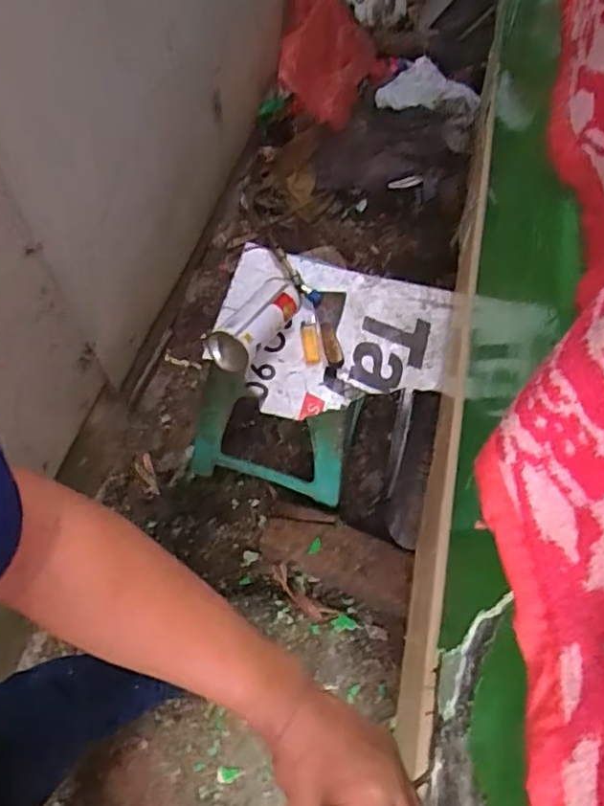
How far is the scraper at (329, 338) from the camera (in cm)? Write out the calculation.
Edge pixels: (334, 291), (332, 371)
Actual size ~ 12.5 cm
Size in the image = sqrt((334 - 332)**2 + (371 - 291)**2) = 80 px
Focal length ~ 620 px
Depth = focal length * actual size / size in the image = 620 * 12.5 / 80 = 96.9 cm
